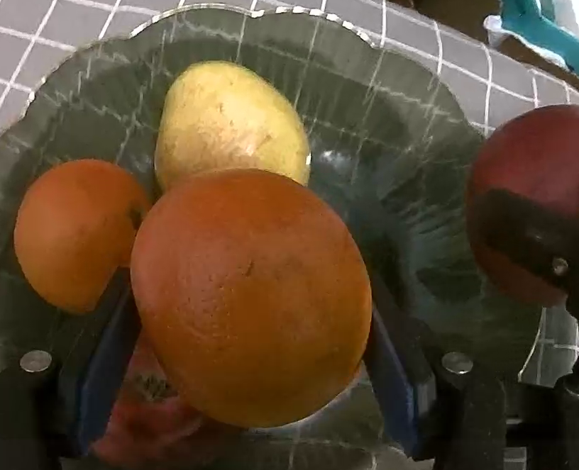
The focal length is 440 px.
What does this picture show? A gripper's dark fingers are around a large orange fruit over a scalloped glass bowl that holds other fruit, with a dark red round fruit at the right edge.
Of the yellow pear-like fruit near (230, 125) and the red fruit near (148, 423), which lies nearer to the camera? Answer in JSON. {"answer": "red fruit"}
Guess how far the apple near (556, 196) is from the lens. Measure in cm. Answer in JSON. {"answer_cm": 11.3}
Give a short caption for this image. Gripper holding an orange fruit
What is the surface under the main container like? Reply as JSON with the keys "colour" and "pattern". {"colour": "grey", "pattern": "grid of pale lines"}
